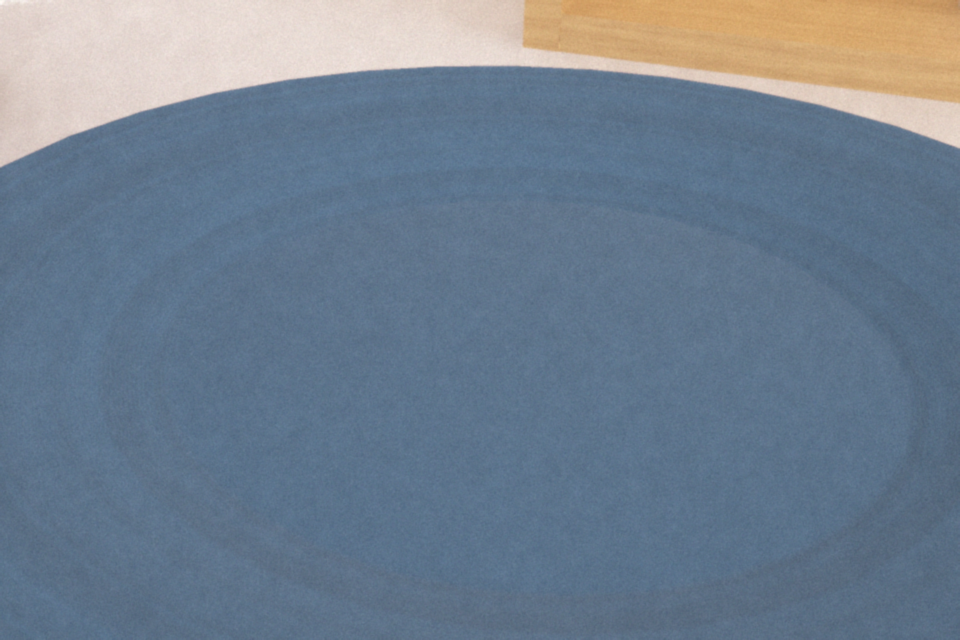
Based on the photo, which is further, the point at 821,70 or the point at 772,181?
the point at 821,70

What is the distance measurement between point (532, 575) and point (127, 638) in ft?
0.190

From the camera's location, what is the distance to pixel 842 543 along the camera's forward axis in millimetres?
172

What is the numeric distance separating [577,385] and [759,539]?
49mm

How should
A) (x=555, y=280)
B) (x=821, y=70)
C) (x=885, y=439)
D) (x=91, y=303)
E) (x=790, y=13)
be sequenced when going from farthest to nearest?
(x=790, y=13), (x=821, y=70), (x=555, y=280), (x=91, y=303), (x=885, y=439)

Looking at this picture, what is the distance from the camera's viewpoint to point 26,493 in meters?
0.163

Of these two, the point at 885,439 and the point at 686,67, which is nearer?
the point at 885,439

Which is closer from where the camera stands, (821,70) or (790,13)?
(821,70)

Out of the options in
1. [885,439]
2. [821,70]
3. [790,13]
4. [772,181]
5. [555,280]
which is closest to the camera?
[885,439]

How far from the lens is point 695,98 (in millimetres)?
305

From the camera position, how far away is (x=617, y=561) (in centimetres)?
16.9

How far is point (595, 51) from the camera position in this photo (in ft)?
1.323

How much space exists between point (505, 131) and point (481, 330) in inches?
3.51

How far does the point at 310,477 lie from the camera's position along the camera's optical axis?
18.5cm

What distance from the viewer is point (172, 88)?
362mm

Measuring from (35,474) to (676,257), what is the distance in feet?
0.476

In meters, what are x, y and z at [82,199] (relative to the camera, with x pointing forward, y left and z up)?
(0.247, 0.085, 0.026)

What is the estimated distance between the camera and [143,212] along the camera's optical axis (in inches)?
9.89

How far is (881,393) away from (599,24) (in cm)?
22.2

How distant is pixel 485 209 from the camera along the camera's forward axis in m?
0.278

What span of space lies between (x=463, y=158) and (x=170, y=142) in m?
0.072

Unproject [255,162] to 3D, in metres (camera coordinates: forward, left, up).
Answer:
(0.277, 0.054, 0.038)

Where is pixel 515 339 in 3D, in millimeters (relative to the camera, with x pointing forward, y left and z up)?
(224, -7, -4)
